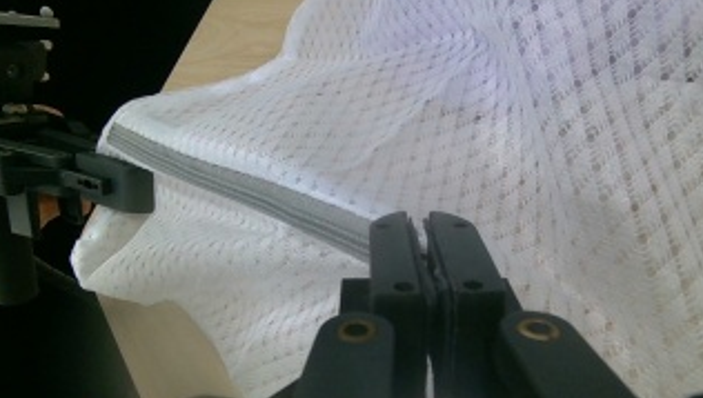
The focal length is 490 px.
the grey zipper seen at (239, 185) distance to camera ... 176 millimetres
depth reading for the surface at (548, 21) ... 152 millimetres
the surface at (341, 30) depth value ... 255 millimetres
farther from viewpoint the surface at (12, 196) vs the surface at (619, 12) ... the surface at (12, 196)
